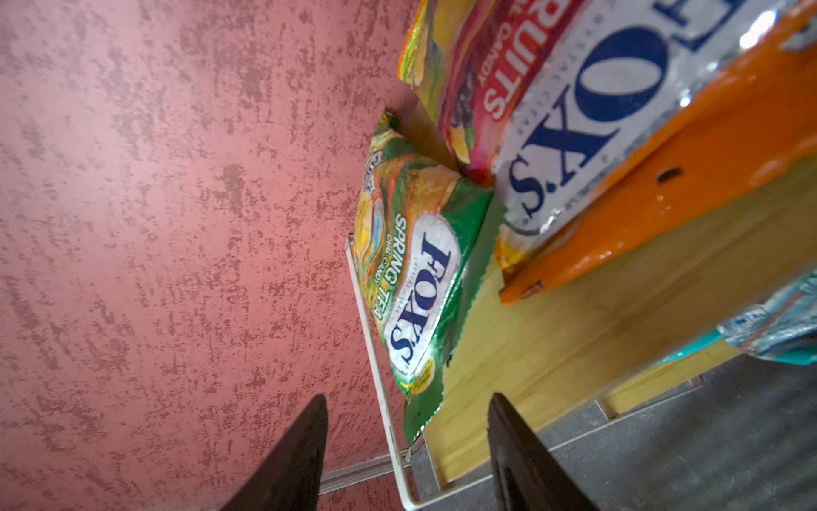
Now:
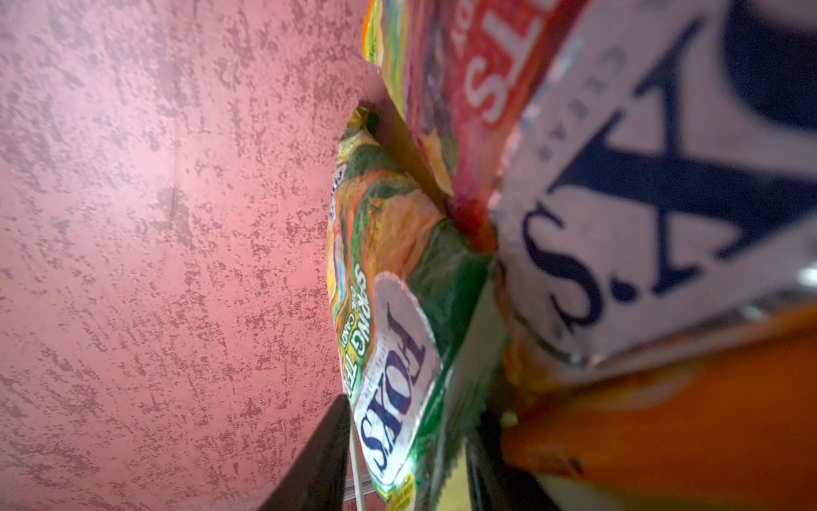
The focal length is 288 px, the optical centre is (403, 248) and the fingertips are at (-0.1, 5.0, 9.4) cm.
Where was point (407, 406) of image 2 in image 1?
[432, 302]
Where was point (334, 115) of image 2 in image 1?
[365, 116]
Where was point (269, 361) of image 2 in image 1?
[281, 330]
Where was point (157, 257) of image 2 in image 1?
[210, 222]
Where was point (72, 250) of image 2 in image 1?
[146, 210]
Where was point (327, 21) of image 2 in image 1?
[370, 49]
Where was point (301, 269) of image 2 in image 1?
[322, 243]
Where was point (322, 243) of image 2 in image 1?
[342, 220]
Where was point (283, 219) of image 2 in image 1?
[315, 198]
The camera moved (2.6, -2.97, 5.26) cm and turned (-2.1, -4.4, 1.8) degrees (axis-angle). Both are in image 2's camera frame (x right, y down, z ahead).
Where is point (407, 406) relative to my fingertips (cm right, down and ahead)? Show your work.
Same point in image 1: (432, 302)
Lens distortion: small
Corrected for the turn = (432, 302) rotated by (2.1, 4.4, -1.8) degrees = (456, 290)
Shift in y = 290 − 406 = -116 px
Pixels from centre = 290 − 248 = 42 px
Depth = (focal length × move down − pixels from centre × move ahead) ÷ shift = (288 × (-2.97) − 42 × 5.26) ÷ (-116) = (-855.36 − 220.92) ÷ (-116) = -1076.28 ÷ (-116) = 9.3 cm
Right of the camera ≈ 0.1 cm
Down from the camera ≈ 4.8 cm
From the fingertips = (right, down, depth) − fingertips = (0.1, 4.8, 9.3) − (-0.1, 5.0, 9.4) = (0.2, -0.2, -0.1) cm
Between the fingers? yes
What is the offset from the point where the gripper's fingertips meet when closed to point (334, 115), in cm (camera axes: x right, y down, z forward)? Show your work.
Same point in image 1: (365, 116)
Lens distortion: small
Corrected for the turn = (365, 116) rotated by (2.1, 4.4, -1.8) degrees = (383, 105)
Shift in x = 383 − 334 = 49 px
Pixels from centre = 383 − 403 = -20 px
Depth = (focal length × move right − pixels from centre × move ahead) ÷ shift = (288 × 2.6 − (-20) × 5.26) ÷ 49 = (748.8 − (-105.2)) ÷ 49 = 854 ÷ 49 = 17.4 cm
Right of the camera ≈ -4.2 cm
Down from the camera ≈ -7.5 cm
From the fingertips = (right, down, depth) − fingertips = (-4.2, -7.5, 17.4) − (-0.1, 5.0, 9.4) = (-4.1, -12.5, 8.0) cm
Between the fingers? no
